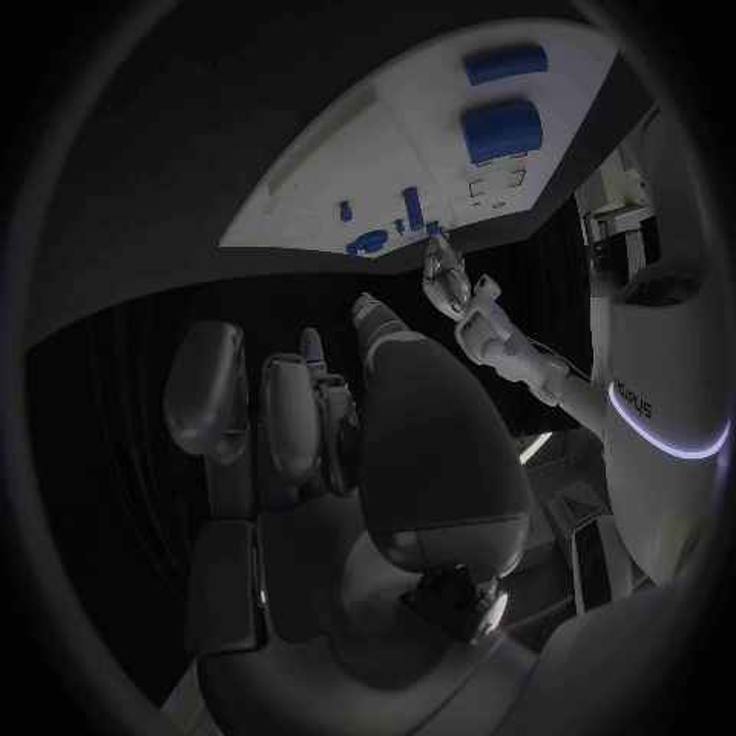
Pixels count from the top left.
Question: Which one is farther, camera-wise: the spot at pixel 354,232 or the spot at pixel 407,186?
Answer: The spot at pixel 354,232, I'd say.

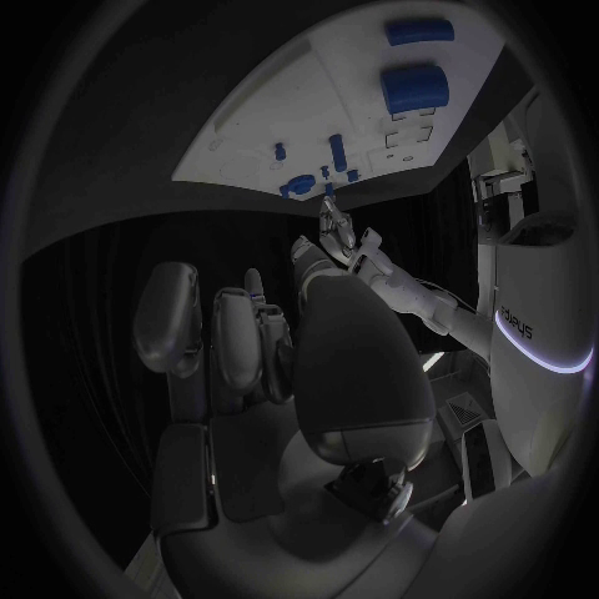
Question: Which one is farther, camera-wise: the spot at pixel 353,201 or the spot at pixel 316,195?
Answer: The spot at pixel 353,201, I'd say.

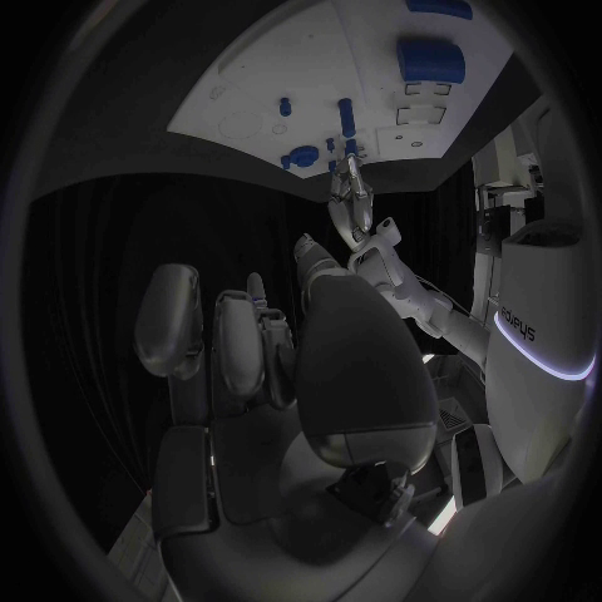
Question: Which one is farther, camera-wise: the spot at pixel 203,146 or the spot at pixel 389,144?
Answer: The spot at pixel 389,144, I'd say.

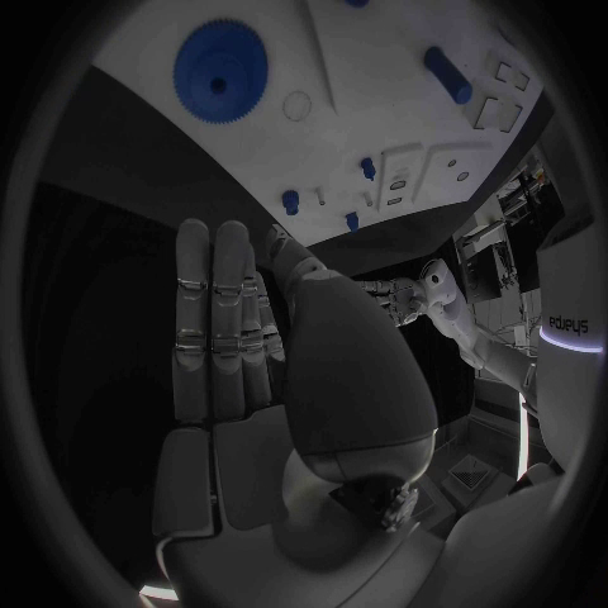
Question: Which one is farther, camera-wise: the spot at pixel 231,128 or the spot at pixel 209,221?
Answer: The spot at pixel 209,221, I'd say.

